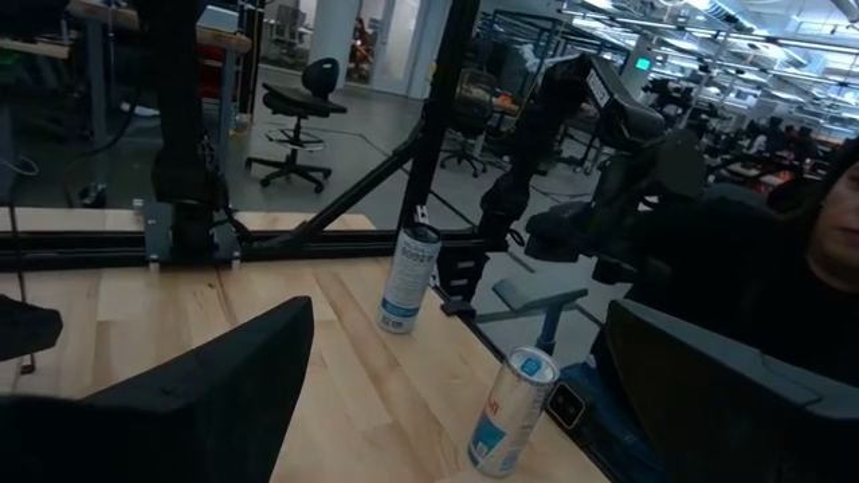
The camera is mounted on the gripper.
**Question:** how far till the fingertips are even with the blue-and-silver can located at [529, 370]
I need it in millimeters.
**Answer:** The approach depth from the fingertips to the blue-and-silver can located at [529, 370] is about 249mm.

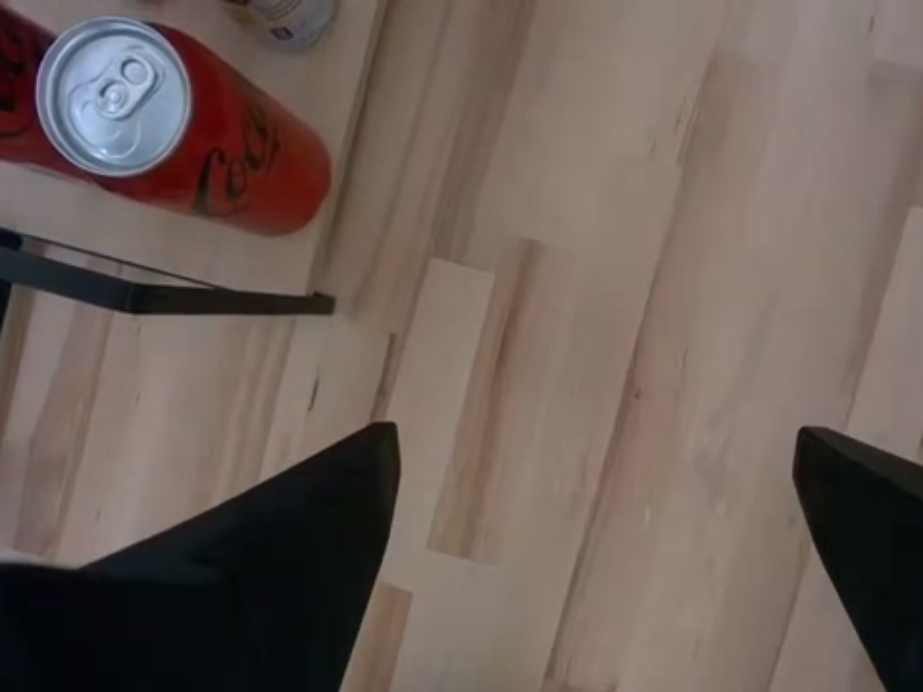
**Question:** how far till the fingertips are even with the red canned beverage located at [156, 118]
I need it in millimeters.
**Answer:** The approach depth from the fingertips to the red canned beverage located at [156, 118] is about 127mm.

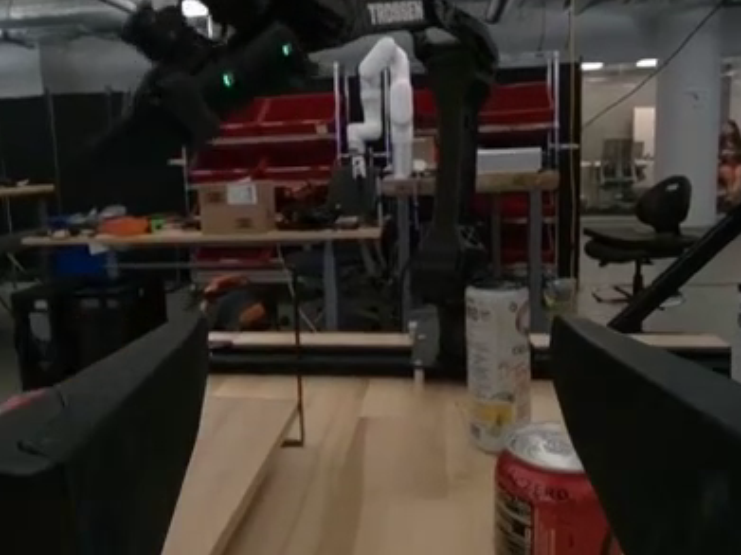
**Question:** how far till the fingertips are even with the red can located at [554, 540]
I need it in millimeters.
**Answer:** The approach depth from the fingertips to the red can located at [554, 540] is about 133mm.

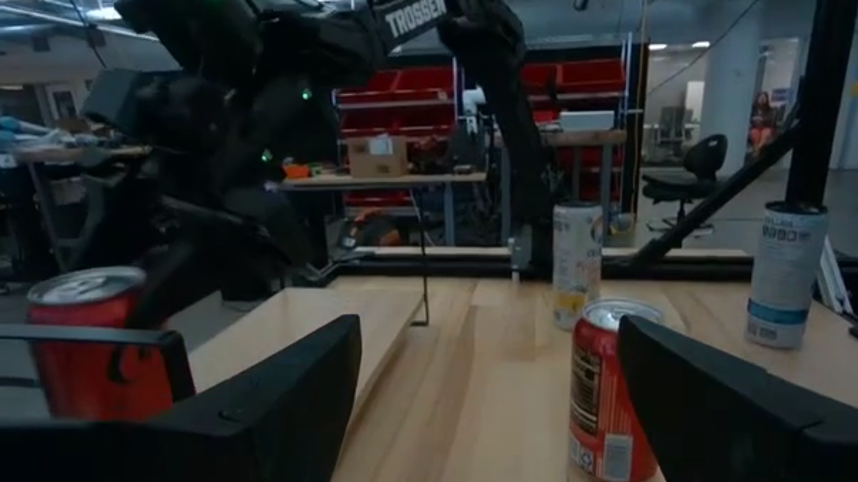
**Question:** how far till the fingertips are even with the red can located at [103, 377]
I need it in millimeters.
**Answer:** The approach depth from the fingertips to the red can located at [103, 377] is about 124mm.

